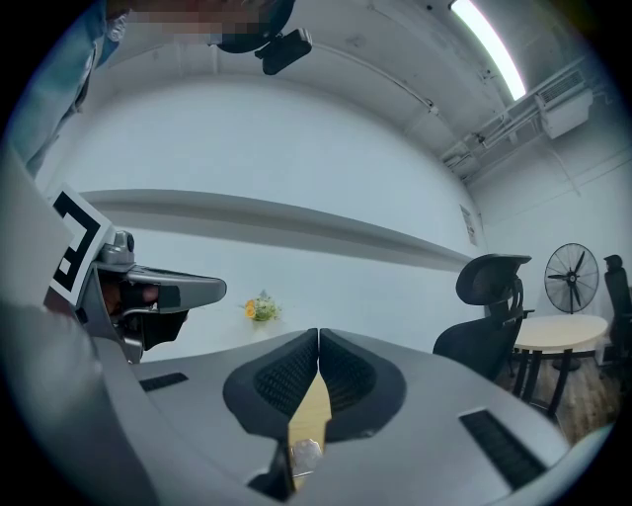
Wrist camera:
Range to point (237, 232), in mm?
735

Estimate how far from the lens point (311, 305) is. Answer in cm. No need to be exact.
77

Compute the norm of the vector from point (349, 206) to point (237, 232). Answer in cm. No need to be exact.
64

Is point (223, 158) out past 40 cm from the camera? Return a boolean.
True

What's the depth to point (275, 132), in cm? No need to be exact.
79

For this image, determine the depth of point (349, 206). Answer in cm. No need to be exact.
82

